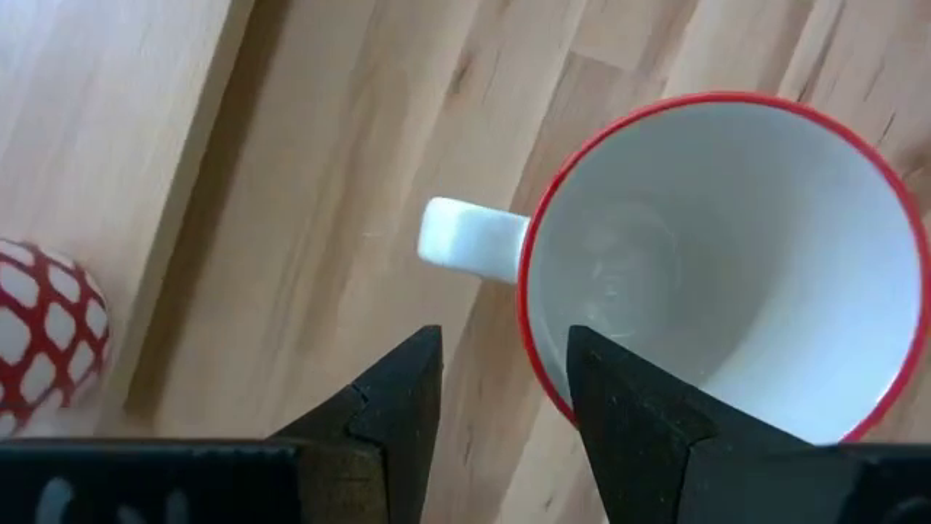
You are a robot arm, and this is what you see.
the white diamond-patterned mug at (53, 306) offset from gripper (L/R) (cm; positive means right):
-14.4
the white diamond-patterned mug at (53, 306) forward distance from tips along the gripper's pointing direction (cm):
3.9
